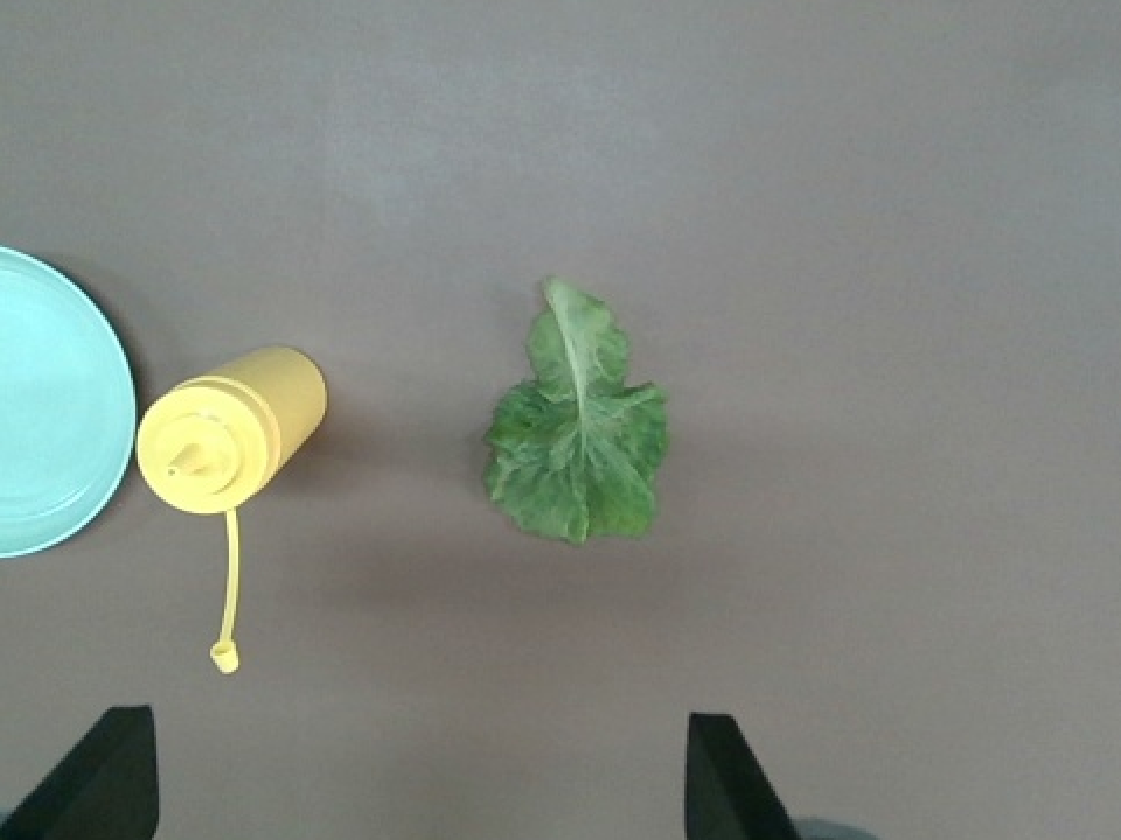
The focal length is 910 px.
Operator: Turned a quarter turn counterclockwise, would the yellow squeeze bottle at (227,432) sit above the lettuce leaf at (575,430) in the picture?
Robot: no
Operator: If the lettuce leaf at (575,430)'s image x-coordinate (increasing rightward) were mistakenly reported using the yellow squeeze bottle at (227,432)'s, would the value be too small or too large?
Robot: too small
